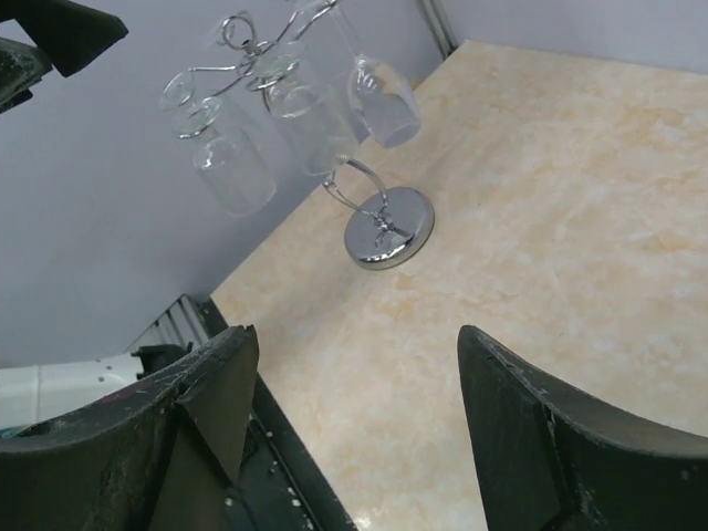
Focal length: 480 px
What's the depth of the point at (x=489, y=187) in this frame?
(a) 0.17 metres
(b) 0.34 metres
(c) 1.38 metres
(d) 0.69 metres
d
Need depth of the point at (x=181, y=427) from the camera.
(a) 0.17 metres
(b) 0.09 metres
b
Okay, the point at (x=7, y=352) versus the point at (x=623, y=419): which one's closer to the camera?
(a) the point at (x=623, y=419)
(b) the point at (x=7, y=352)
a
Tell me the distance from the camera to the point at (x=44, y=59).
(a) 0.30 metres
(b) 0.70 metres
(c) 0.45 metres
a
